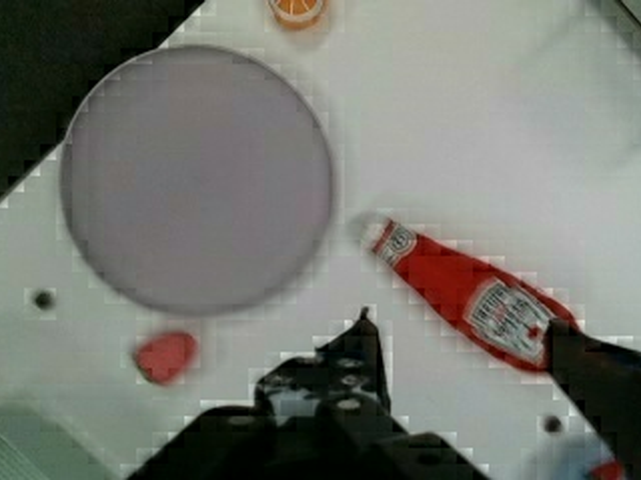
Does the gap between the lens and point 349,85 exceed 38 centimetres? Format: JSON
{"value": true}
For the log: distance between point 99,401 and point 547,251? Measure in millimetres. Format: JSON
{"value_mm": 421}
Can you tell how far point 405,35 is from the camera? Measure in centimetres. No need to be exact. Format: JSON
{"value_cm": 55}
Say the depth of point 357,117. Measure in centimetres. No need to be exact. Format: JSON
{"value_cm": 55}
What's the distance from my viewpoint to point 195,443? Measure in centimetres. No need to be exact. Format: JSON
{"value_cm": 10}
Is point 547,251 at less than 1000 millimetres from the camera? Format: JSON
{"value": true}
